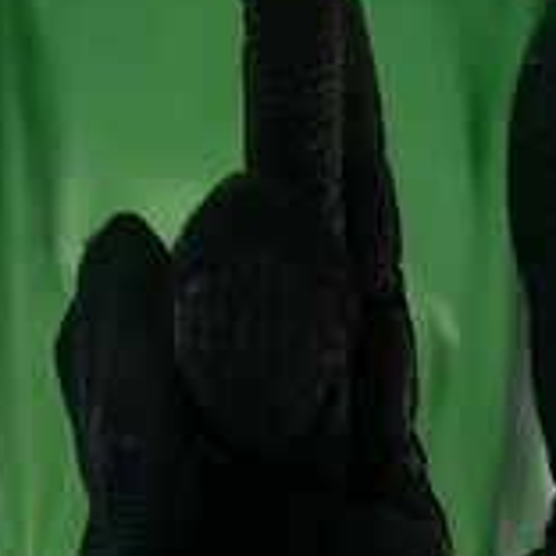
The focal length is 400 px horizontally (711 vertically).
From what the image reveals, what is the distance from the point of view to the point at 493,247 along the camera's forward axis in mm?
1251

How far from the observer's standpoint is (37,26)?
1116 millimetres

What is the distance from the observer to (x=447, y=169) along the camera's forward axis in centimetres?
122.2

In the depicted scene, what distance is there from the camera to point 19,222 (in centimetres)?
116.0

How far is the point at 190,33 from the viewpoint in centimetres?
111.9

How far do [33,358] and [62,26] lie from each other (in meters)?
0.57

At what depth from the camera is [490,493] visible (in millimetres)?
1388

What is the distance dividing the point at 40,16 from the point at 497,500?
1.69m

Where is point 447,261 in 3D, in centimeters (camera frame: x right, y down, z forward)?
(52.2, -2.7, 126.0)

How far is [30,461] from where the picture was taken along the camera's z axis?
48.93 inches

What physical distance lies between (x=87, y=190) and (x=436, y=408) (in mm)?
1156

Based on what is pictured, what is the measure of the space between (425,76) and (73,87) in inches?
39.83

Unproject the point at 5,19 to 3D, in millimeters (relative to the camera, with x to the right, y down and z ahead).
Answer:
(-761, -406, 1093)

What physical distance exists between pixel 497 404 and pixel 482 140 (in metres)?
0.49

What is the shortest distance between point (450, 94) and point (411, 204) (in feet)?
0.69

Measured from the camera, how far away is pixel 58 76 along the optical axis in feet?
3.71

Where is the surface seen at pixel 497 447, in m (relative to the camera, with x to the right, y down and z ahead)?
(0.739, 0.322, 1.373)

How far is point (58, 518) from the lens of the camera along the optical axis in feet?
4.24
